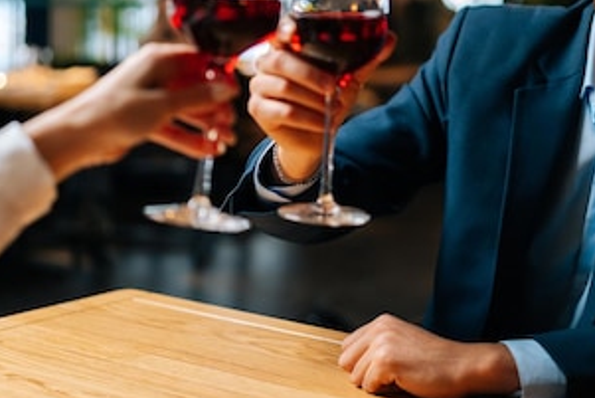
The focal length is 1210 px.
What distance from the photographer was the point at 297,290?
6.04 metres

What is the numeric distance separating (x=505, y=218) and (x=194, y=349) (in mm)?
583

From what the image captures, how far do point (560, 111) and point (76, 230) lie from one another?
5.52 meters

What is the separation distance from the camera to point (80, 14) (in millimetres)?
18723

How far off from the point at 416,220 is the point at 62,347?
7055 millimetres

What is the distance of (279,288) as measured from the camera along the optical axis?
20.0 ft

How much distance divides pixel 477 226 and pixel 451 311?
0.14 meters

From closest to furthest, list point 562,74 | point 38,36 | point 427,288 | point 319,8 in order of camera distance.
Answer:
1. point 319,8
2. point 562,74
3. point 427,288
4. point 38,36

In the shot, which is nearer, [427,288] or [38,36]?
[427,288]

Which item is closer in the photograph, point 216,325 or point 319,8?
point 319,8

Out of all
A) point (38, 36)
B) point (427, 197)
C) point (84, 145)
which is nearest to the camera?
point (84, 145)

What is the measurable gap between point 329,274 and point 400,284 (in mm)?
407

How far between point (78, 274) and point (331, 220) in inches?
204

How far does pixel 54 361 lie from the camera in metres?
1.39

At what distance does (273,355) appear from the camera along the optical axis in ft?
4.68

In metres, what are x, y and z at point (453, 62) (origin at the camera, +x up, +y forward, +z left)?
(0.22, 1.96, -0.25)

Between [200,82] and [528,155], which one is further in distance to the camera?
[528,155]

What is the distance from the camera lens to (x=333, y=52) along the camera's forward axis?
1.28 m

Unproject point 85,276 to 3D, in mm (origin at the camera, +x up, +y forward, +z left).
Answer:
(-392, 6272, 1077)

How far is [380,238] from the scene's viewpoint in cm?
767

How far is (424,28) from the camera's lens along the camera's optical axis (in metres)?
10.3

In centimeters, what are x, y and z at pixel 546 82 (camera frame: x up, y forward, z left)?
(18, 187, -39)

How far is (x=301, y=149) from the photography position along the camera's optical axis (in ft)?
5.20
